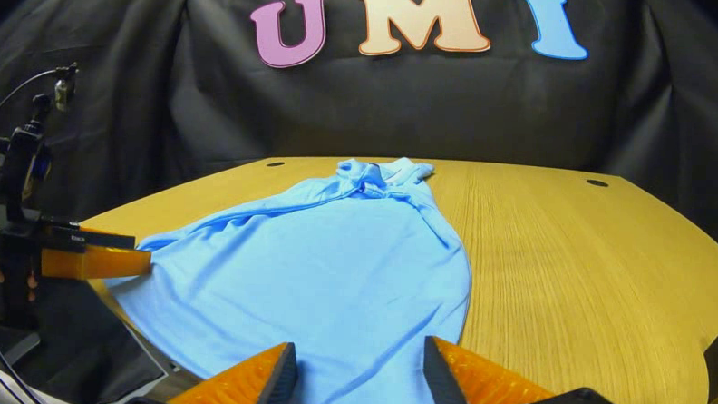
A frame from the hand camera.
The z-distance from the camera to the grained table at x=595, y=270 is 0.192 meters.
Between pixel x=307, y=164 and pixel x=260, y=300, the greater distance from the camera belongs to pixel x=307, y=164.
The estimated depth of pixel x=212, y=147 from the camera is 0.945 meters.
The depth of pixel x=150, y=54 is 0.683 meters.
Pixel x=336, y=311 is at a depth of 0.185 meters.
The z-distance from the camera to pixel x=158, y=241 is 0.283 meters.
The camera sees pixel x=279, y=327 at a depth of 0.170 meters.
